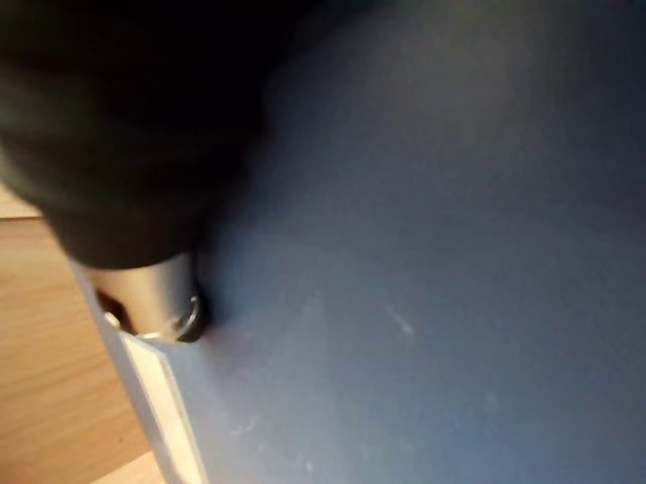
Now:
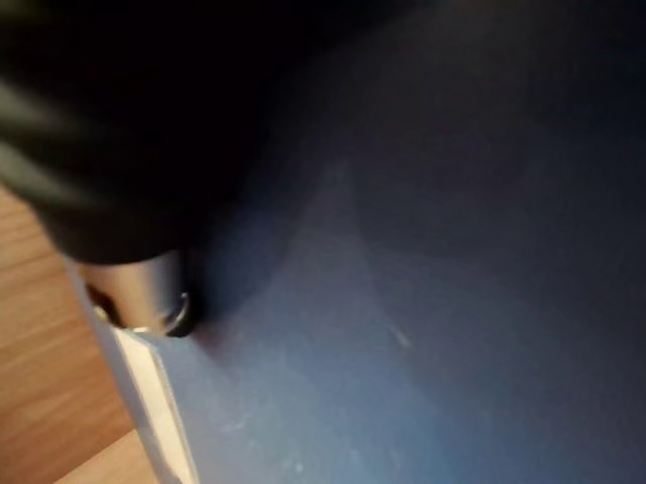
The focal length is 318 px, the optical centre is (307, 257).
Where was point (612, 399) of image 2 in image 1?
out of view
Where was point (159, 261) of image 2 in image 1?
on the gripper
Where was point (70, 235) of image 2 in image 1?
on the gripper
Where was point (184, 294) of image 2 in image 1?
on the gripper
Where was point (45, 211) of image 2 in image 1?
on the gripper
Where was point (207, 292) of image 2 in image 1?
on the gripper
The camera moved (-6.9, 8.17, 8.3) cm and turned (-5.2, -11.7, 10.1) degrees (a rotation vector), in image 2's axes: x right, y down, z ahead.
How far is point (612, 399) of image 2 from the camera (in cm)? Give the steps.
In image 1: out of view, so can't triangulate
Depth by eye ≈ 4.5 cm
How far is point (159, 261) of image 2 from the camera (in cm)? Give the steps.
In image 1: it moves with the camera, so can't triangulate
Depth by eye ≈ 8.5 cm
